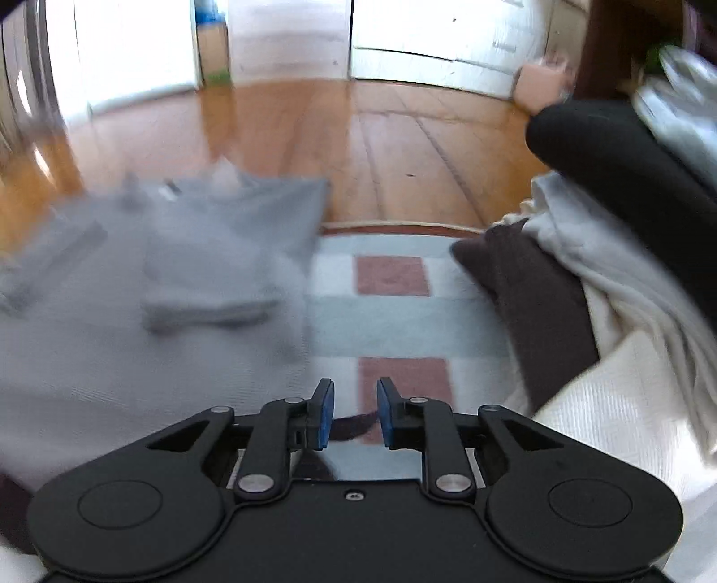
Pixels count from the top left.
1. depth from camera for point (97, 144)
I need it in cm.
72.0 centimetres
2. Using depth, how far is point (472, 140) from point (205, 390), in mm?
692 millimetres
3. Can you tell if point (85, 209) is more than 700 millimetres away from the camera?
no
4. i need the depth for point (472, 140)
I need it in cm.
62.1 centimetres
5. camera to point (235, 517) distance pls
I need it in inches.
1.9 inches
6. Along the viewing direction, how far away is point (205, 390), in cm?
21.8 centimetres
